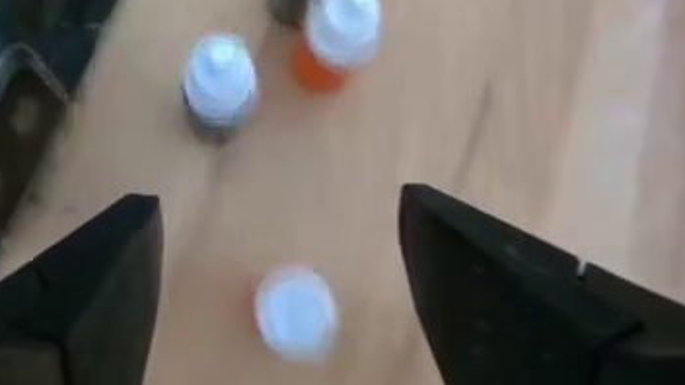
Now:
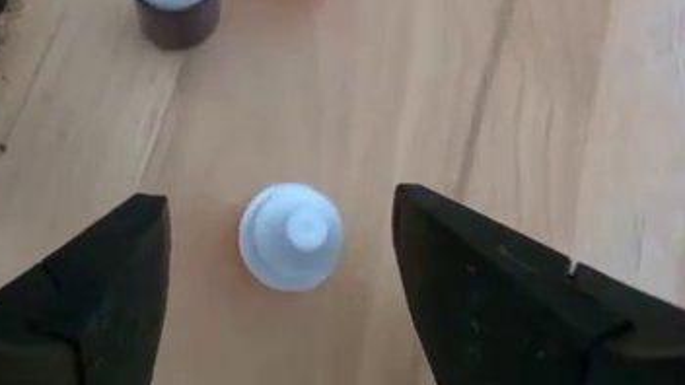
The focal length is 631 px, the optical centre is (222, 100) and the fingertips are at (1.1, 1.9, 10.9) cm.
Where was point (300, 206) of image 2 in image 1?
[306, 283]
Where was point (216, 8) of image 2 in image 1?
[248, 115]
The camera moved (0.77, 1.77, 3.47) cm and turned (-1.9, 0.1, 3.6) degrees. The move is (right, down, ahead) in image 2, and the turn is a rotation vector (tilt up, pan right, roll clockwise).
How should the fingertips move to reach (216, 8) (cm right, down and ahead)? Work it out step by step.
Match in image 1: (248, 115)
Lens distortion: small
With the camera's turn undone = (248, 115) rotated by (1.9, -0.1, -3.6) degrees = (247, 92)
Shift in y = 92 - 8 = 84 px
Pixels from centre = 92 - 100 = -8 px
Depth = (focal length * move down - pixels from centre * move ahead) / shift = (631 * 1.77 - (-8) * 3.47) / 84 = (1116.87 - (-27.76)) / 84 = 1144.63 / 84 = 13.6 cm
Right of the camera = (x - centre x) * depth / focal length = (216 - 222) * 13.6 / 631 = -0.1 cm
Down from the camera = (y - centre y) * depth / focal length = (8 - 100) * 13.6 / 631 = -2.0 cm
Offset = (right, down, depth) - fingertips = (-0.1, -2.0, 13.6) - (1.1, 1.9, 10.9) = (-1.2, -3.9, 2.7) cm
Between the fingers? no
